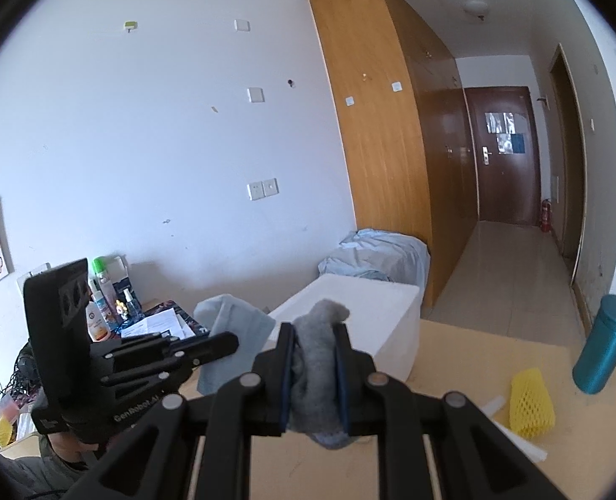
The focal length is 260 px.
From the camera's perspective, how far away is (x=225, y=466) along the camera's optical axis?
0.041 m

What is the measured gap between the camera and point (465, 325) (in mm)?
1399

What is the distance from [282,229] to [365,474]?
1250 millimetres

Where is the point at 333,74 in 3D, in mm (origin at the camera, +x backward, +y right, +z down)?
(-1496, 173, -1234)

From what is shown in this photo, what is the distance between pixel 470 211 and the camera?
2646 mm

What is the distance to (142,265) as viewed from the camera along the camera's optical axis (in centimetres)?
88.0

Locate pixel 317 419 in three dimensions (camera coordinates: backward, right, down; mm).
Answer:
(-81, 3, 63)

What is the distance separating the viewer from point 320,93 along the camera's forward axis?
1.489 metres

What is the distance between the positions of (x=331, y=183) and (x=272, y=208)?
19.89 inches

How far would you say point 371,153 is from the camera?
1.578m

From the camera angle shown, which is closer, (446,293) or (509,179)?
(446,293)

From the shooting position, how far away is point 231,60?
1027mm

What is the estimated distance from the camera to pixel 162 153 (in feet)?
2.938

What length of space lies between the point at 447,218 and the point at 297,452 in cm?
192.3

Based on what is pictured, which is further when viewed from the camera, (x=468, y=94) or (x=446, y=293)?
(x=468, y=94)

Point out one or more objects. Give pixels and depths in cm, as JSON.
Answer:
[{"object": "sock", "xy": [319, 364], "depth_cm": 8.9}]

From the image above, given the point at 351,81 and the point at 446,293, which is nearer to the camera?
the point at 351,81

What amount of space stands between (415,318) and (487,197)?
376.1 cm
